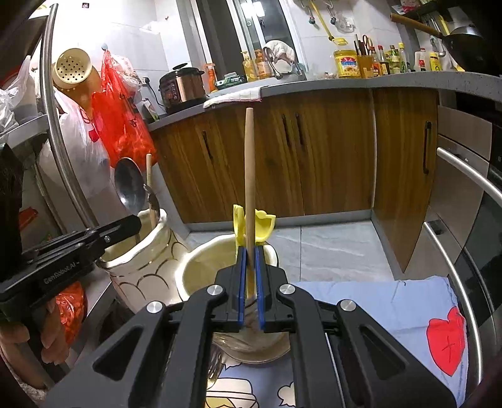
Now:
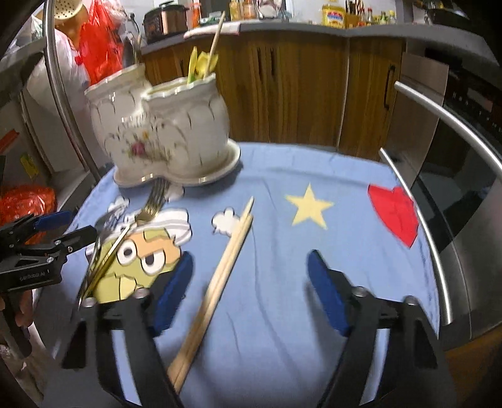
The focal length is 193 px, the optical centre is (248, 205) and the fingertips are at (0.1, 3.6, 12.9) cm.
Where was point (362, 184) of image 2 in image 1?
[424, 326]
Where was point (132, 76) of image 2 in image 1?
[161, 241]
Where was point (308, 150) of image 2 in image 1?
[368, 284]
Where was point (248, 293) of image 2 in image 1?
out of view
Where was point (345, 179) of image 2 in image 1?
[410, 327]
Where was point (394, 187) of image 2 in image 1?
[449, 310]
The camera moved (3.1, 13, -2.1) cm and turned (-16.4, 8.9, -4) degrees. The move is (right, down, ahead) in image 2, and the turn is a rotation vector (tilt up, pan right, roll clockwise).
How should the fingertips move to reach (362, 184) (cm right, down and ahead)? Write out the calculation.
Same point in image 1: (424, 326)
Lens distortion: too large to triangulate
Depth ≈ 20.0 cm
Right of the camera ≈ 13.5 cm
Down from the camera ≈ -2.6 cm
From the fingertips = (right, down, depth) − fingertips = (13.5, -2.6, 20.0) − (0.1, 3.6, 12.9) = (13.4, -6.2, 7.1) cm
Between the fingers? no
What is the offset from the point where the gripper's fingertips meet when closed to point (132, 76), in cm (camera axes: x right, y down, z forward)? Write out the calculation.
Same point in image 1: (161, 241)
Lens distortion: too large to triangulate
Depth ≈ 14.4 cm
Right of the camera ≈ -12.4 cm
Down from the camera ≈ -13.8 cm
From the fingertips = (right, down, depth) − fingertips = (-12.4, -13.8, 14.4) − (0.1, 3.6, 12.9) = (-12.5, -17.4, 1.5) cm
Between the fingers? no
